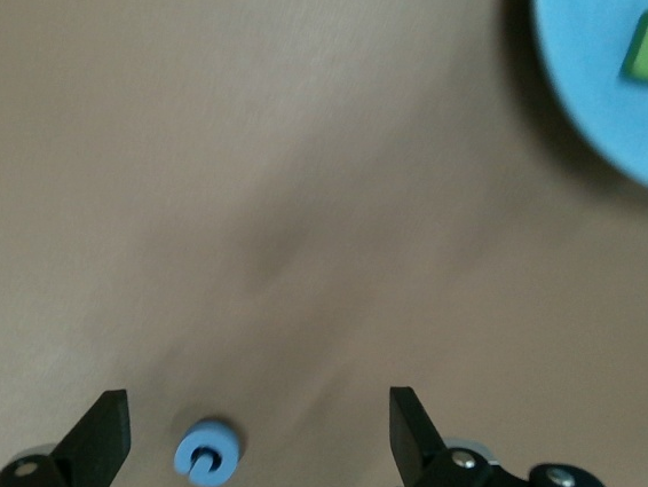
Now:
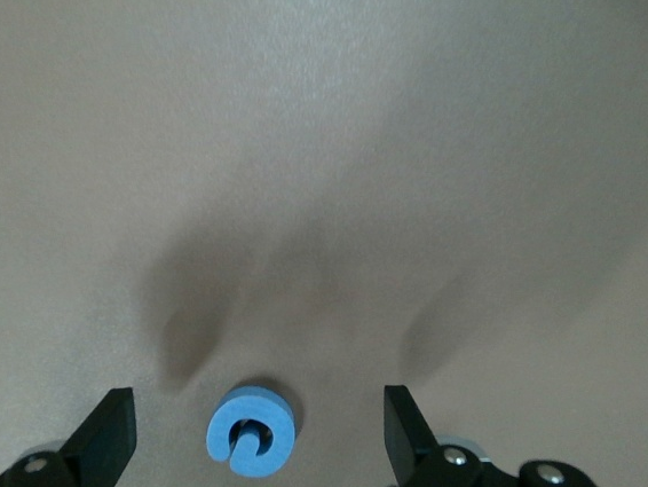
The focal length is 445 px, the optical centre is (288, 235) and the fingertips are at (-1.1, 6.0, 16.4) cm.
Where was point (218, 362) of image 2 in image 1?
[188, 402]
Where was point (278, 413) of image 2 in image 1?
[228, 443]
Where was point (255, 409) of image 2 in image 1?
[211, 440]
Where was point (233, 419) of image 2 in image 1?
[194, 445]
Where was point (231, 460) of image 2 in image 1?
[190, 473]
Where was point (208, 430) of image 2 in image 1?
[177, 451]
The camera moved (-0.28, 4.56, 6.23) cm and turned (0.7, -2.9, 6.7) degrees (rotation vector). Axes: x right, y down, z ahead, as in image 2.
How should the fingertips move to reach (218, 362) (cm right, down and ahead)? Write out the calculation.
Same point in image 1: (188, 402)
Lens distortion: small
Without the rotation = (188, 402) rotated by (-0.7, 2.9, -6.7) degrees = (231, 416)
Shift in y = 416 - 362 = 54 px
Pixels from centre = 416 - 235 = 181 px
Depth = (focal length * move down - pixels from centre * move ahead) / shift = (445 * 4.56 - 181 * 6.23) / 54 = (2029.2 - 1127.63) / 54 = 901.57 / 54 = 16.7 cm
Right of the camera = (x - centre x) * depth / focal length = (218 - 288) * 16.7 / 445 = -2.6 cm
Down from the camera = (y - centre y) * depth / focal length = (362 - 235) * 16.7 / 445 = 4.8 cm
Offset = (right, down, depth) - fingertips = (-2.6, 4.8, 16.7) - (-1.1, 6.0, 16.4) = (-1.5, -1.2, 0.3) cm
Between the fingers? maybe
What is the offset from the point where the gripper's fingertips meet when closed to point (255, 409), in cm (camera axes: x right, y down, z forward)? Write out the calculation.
Same point in image 1: (211, 440)
Lens distortion: small
Without the rotation = (211, 440) rotated by (-0.7, 2.9, -6.7) degrees = (258, 452)
Shift in y = 452 - 409 = 43 px
Pixels from centre = 452 - 235 = 217 px
Depth = (focal length * move down - pixels from centre * move ahead) / shift = (445 * 4.56 - 217 * 6.23) / 43 = (2029.2 - 1351.91) / 43 = 677.29 / 43 = 15.8 cm
Right of the camera = (x - centre x) * depth / focal length = (255 - 288) * 15.8 / 445 = -1.2 cm
Down from the camera = (y - centre y) * depth / focal length = (409 - 235) * 15.8 / 445 = 6.2 cm
Offset = (right, down, depth) - fingertips = (-1.2, 6.2, 15.8) - (-1.1, 6.0, 16.4) = (-0.1, 0.2, -0.6) cm
Between the fingers? yes
